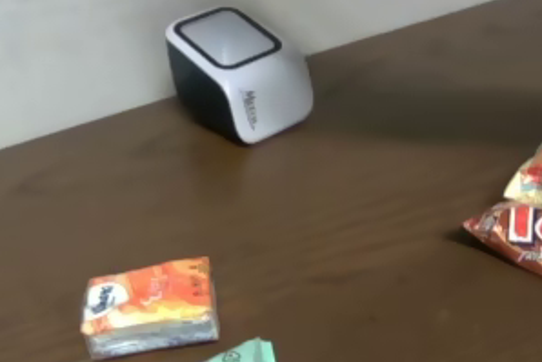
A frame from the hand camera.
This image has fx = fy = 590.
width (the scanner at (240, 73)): 12.5 cm
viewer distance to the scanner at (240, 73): 49.0 cm
